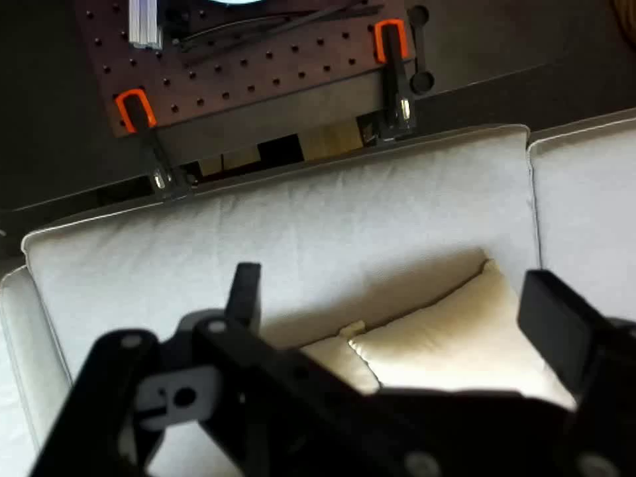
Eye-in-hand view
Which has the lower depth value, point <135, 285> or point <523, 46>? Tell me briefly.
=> Checking point <135, 285> against point <523, 46>, the one with less depth is point <523, 46>.
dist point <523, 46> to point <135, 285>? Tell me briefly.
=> Going straight from point <523, 46> to point <135, 285> covers 27.3 in.
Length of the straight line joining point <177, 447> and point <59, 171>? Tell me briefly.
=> The 3D distance between point <177, 447> and point <59, 171> comes to 21.1 in.
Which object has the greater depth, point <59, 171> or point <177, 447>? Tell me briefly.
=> Given point <59, 171> and point <177, 447>, the farther one from the lens is point <177, 447>.
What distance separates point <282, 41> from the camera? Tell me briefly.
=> Measured from the camera, point <282, 41> is 23.6 in away.
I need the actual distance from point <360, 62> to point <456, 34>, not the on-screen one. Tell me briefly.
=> The distance separating point <360, 62> and point <456, 34> is roughly 5.6 in.
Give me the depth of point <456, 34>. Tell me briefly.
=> Point <456, 34> is at a depth of 25.9 in.
